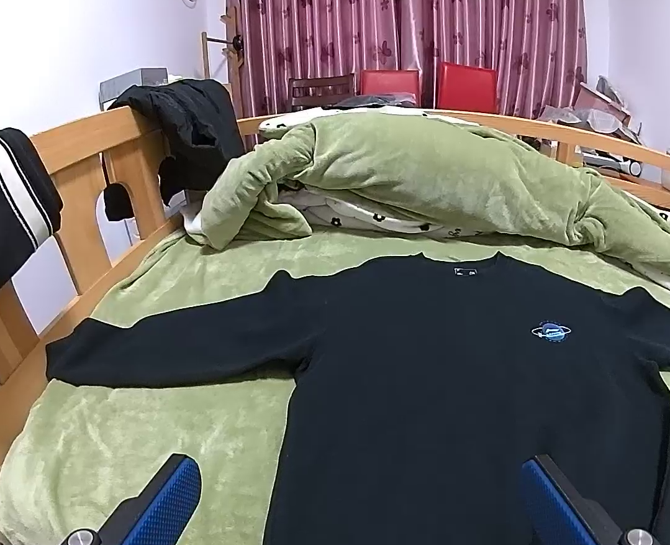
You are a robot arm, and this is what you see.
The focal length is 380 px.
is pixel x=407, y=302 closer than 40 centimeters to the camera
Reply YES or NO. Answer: NO
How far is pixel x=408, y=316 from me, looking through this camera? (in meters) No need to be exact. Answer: 0.57 meters
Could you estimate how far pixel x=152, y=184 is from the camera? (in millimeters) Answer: 881 millimeters
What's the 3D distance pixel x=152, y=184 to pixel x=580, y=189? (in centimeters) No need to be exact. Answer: 105 centimeters
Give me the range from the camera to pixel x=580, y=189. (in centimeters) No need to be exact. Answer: 78 centimeters
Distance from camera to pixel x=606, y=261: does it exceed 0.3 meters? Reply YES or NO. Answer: YES
